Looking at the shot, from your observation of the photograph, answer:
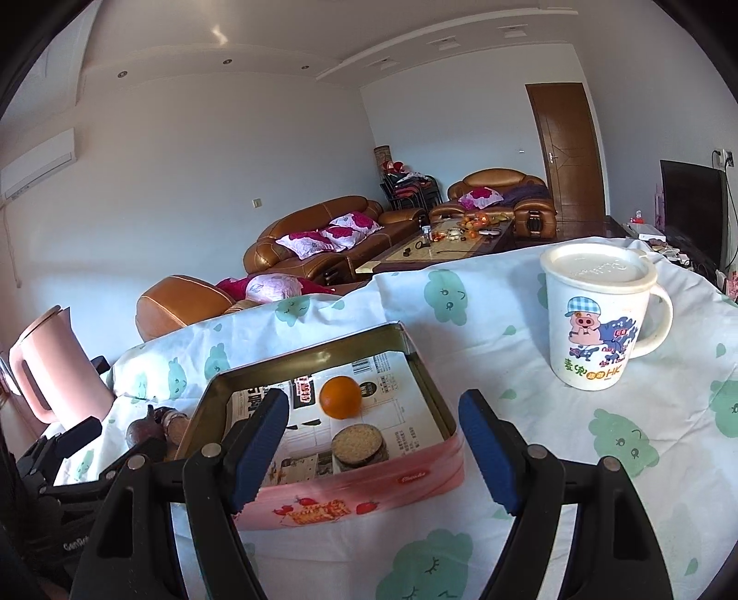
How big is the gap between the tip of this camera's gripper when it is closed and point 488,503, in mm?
99

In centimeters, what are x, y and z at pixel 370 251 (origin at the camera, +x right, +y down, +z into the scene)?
(-1.5, -61.8, 257.1)

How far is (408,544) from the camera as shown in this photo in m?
0.121

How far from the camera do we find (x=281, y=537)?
5.40 inches

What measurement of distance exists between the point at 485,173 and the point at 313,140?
2.362 meters

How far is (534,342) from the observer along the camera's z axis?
244mm

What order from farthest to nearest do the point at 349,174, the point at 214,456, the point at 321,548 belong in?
the point at 349,174 > the point at 321,548 > the point at 214,456

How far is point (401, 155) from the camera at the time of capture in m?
4.042

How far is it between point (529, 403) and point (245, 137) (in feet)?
10.865

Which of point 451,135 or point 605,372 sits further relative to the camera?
point 451,135

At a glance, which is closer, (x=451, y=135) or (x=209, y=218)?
(x=209, y=218)

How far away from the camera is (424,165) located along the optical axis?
12.939 ft

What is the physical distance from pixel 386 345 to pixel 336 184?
12.276 ft

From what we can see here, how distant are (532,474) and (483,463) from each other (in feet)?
0.069

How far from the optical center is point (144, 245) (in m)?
1.743

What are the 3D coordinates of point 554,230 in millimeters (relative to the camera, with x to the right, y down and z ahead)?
(2049, -988, 2606)

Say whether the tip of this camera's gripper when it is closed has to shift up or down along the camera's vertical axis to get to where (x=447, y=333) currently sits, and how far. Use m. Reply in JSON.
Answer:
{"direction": "up", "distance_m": 0.022}

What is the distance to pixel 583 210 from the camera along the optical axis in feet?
10.092

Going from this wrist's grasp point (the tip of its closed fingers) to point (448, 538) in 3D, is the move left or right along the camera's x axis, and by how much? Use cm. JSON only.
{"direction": "right", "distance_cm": 4.1}

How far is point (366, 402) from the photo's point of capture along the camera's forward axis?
241mm

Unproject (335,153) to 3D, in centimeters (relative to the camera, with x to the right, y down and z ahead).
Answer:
(-51.2, -229.9, 345.8)

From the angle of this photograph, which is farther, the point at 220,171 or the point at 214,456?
the point at 220,171

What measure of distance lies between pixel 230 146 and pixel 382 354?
304.9 centimetres

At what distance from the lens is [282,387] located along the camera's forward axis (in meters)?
0.275

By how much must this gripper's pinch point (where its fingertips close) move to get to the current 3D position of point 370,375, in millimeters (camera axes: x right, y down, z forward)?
(-3, 18, 140)

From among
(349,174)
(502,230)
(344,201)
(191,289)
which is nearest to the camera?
(191,289)

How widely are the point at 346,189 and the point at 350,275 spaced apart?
74.61 inches
